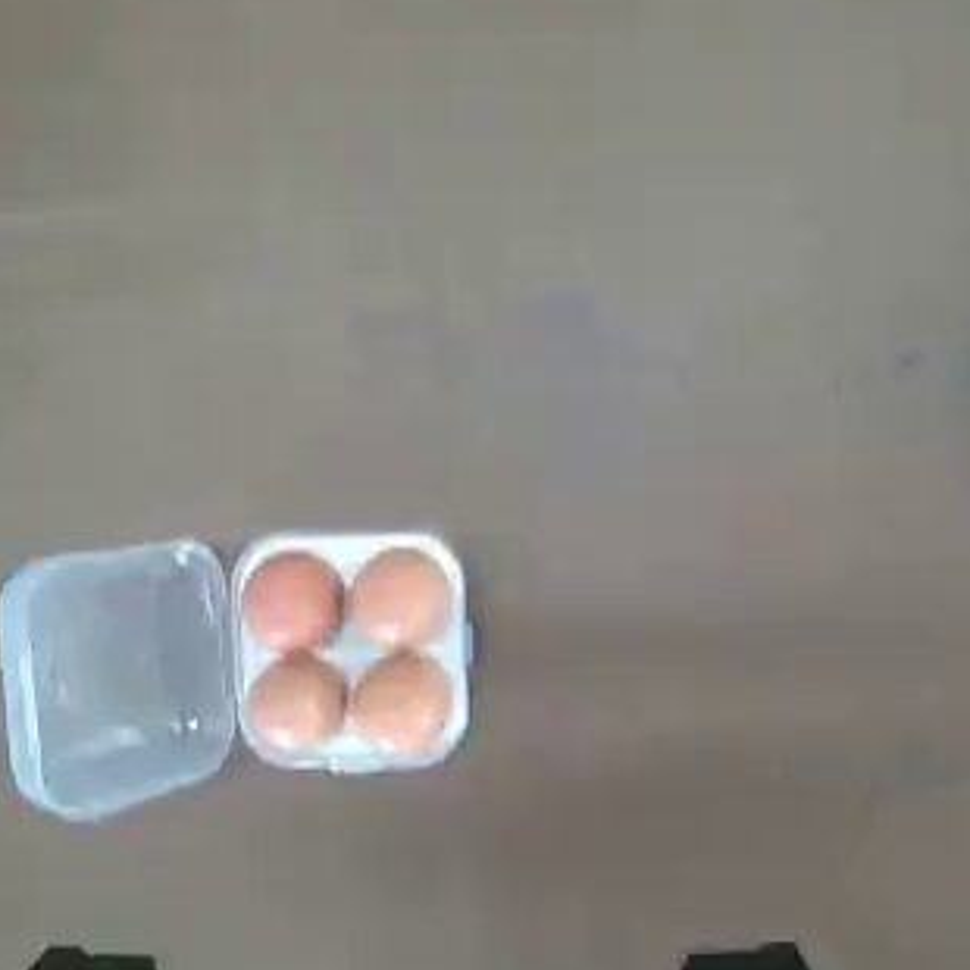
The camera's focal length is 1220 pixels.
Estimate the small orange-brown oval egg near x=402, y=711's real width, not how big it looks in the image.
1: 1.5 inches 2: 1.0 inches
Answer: 1
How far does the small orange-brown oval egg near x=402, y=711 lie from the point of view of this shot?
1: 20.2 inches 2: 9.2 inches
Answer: 1
